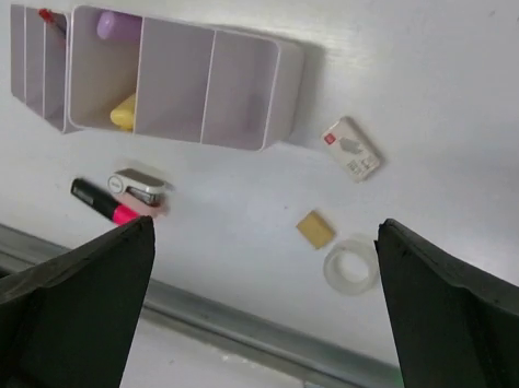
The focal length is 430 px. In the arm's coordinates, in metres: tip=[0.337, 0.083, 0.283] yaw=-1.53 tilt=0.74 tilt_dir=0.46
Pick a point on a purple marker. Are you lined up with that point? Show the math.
Purple marker: at (116, 26)
Where the gripper would land, going straight down: (380, 137)
Error right in the picture ≈ -0.185 m
Error up in the picture ≈ 0.092 m
Picture right, in the arm's axes = (cos(yaw), sin(yaw)) = (cos(-1.53), sin(-1.53)) = (0.041, -0.999)
Picture up, in the arm's axes = (-sin(yaw), cos(yaw)) = (0.999, 0.041)
Move = error right × picture right + error up × picture up = -0.185 × (0.041, -0.999) + 0.092 × (0.999, 0.041) = (0.084, 0.189) m
Goal = tip + move = (0.337, 0.083) + (0.084, 0.189) = (0.421, 0.272) m
Length of the move = √(0.084² + 0.189²) = 0.207 m
Lined up (within 0.02 m)? 0.207 ≥ 0.02, so no
